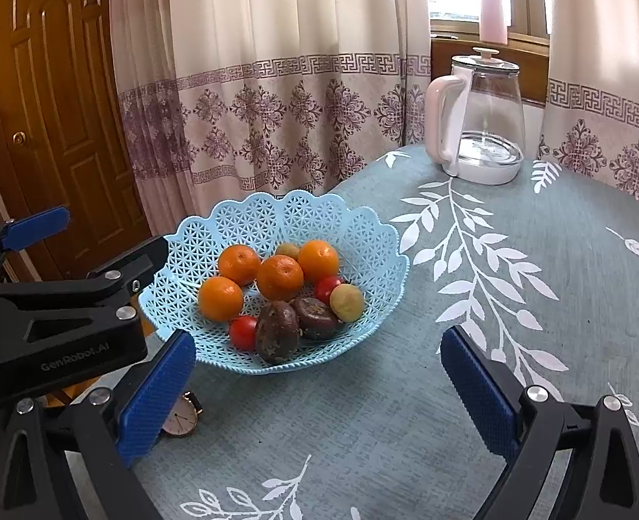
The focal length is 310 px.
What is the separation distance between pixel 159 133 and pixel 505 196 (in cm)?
136.4

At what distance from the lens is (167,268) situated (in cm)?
25.2

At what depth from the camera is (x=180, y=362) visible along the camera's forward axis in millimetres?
97

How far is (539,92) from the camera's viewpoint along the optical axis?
438 millimetres

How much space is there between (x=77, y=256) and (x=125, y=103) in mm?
897

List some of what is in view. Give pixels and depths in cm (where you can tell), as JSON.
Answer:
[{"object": "door", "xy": [57, 78]}, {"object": "fruit basket", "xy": [373, 233], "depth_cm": 28.1}, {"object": "tablecloth", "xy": [545, 313], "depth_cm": 22.8}]

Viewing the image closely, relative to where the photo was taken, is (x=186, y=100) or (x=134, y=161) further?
(x=134, y=161)

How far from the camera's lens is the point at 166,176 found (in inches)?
50.73

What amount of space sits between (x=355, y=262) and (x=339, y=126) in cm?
56.6

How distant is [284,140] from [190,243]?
0.622 meters

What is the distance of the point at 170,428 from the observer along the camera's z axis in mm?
174

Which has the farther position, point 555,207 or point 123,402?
point 555,207

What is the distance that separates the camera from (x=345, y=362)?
225mm

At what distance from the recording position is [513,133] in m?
0.408

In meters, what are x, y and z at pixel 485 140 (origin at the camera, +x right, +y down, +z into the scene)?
(0.279, -0.197, 0.433)

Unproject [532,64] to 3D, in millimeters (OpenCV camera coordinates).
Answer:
(436, -387, 415)

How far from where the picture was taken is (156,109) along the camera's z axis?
1.120m

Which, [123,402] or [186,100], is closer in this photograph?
[123,402]
